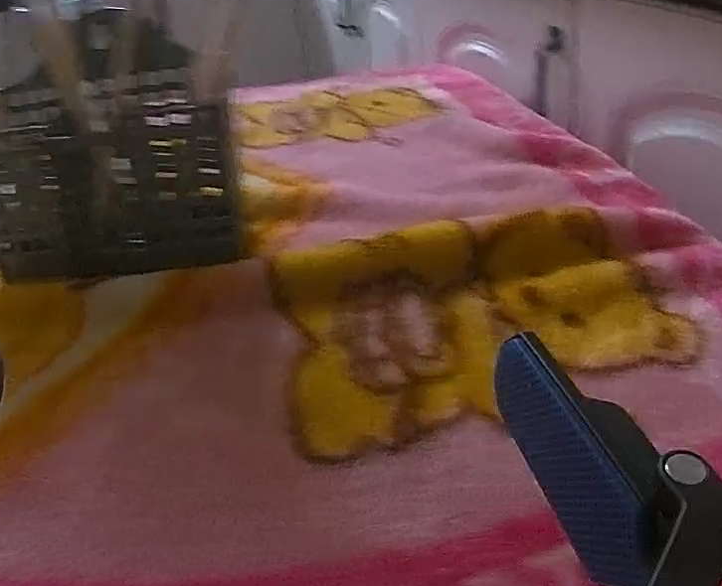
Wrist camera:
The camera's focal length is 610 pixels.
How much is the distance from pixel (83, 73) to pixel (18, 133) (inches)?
3.0 inches
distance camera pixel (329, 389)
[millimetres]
279 millimetres
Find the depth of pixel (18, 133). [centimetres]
31.2 centimetres
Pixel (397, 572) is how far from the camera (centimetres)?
19.7 centimetres
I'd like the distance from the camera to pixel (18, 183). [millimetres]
330 millimetres
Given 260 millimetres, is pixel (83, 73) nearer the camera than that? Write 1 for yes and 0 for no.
0
